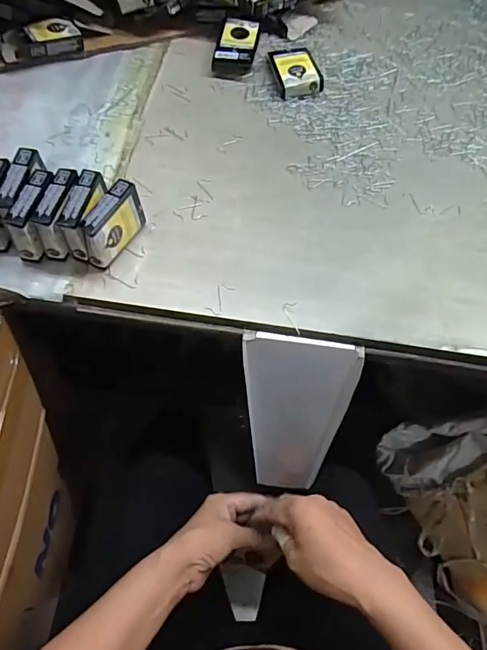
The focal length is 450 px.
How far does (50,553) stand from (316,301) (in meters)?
0.523

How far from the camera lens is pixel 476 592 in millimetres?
779

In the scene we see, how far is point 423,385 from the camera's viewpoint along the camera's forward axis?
851 mm

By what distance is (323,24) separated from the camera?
2.230 ft

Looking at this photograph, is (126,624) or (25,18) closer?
(126,624)

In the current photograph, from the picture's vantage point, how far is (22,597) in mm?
533

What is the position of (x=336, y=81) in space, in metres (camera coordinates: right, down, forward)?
(0.128, -0.334, 0.619)

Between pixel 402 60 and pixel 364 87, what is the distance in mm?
91

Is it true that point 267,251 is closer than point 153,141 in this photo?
Yes

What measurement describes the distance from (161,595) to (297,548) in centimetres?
12.9

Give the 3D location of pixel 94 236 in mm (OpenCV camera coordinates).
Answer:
(-138, -81, 418)

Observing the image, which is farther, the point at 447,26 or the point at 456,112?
the point at 447,26

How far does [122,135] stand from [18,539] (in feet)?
1.589

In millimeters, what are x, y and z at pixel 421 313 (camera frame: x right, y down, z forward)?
(179, -11, 455)

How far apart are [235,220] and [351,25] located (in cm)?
42.2

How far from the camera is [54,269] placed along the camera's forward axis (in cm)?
45.6

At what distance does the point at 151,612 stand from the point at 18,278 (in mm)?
332

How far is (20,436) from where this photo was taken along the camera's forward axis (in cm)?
49.8

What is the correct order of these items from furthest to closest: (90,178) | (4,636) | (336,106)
1. (336,106)
2. (4,636)
3. (90,178)

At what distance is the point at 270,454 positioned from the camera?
0.482 meters

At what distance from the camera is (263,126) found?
0.568 meters

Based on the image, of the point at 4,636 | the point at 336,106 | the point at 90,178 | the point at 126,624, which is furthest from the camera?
the point at 336,106

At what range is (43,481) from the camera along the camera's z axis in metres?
0.576
